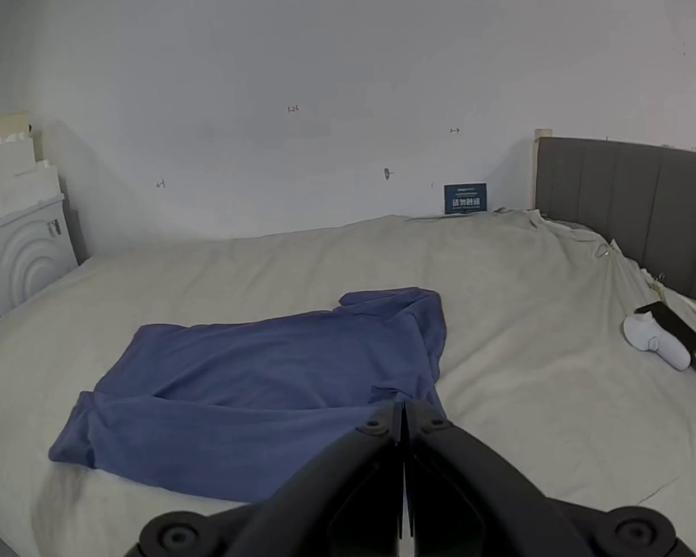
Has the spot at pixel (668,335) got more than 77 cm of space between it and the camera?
No
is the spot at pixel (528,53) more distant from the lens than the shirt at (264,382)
Yes
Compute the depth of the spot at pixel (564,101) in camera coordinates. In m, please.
0.978 m
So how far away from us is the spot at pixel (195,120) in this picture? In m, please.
1.134 m
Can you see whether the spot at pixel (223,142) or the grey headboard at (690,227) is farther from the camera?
The spot at pixel (223,142)
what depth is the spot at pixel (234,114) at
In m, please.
1.122 m
